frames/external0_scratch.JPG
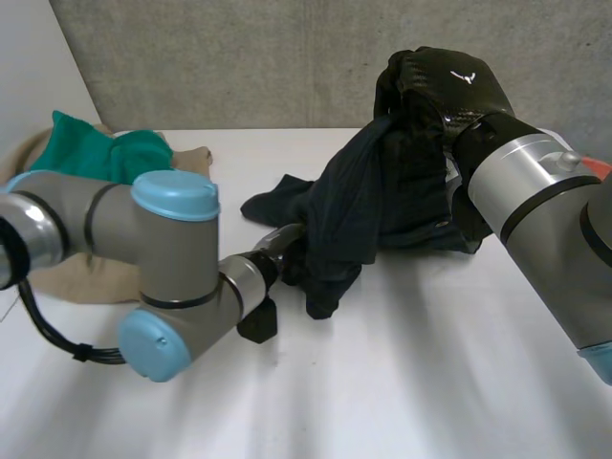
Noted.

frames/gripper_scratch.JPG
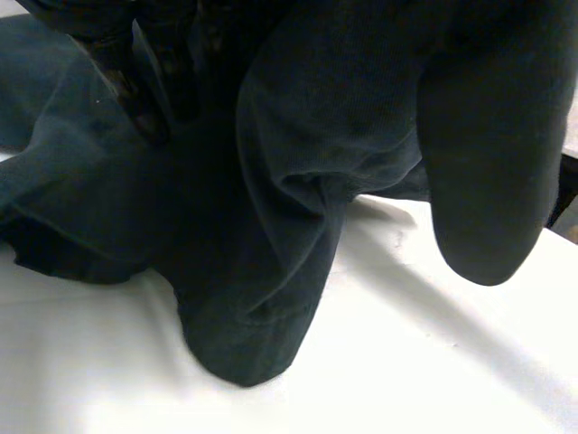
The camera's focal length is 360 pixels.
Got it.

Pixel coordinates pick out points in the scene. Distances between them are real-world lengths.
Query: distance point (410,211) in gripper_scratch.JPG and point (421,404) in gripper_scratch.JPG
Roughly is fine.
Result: 0.24 meters
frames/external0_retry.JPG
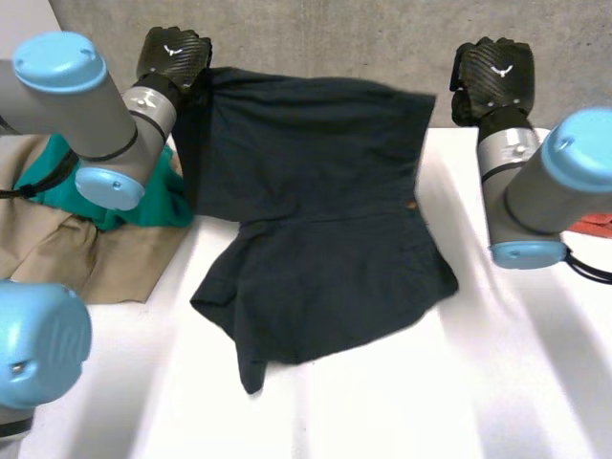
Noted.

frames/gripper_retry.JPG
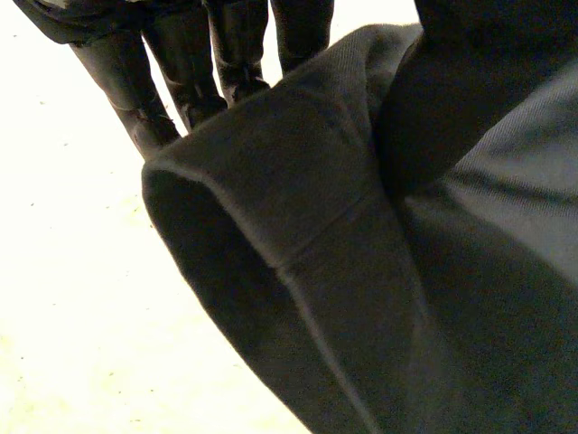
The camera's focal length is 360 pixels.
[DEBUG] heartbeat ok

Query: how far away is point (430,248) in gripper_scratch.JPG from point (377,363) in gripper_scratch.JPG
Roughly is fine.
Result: 0.16 meters
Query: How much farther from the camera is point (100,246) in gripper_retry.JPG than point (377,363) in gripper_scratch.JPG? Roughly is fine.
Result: 0.21 meters
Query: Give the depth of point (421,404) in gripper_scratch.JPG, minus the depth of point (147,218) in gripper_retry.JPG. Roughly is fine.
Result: -0.24 meters
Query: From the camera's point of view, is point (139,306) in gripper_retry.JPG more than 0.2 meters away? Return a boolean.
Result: true
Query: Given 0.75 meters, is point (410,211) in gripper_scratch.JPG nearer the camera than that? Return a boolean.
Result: true
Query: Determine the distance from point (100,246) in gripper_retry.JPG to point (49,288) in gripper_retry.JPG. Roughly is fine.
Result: 0.07 meters
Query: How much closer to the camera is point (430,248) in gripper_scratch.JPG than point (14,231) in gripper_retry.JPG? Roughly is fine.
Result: 0.06 meters
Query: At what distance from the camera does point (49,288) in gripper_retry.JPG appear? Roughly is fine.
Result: 0.41 meters
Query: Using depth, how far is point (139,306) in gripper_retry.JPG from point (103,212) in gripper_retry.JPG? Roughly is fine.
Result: 0.12 meters
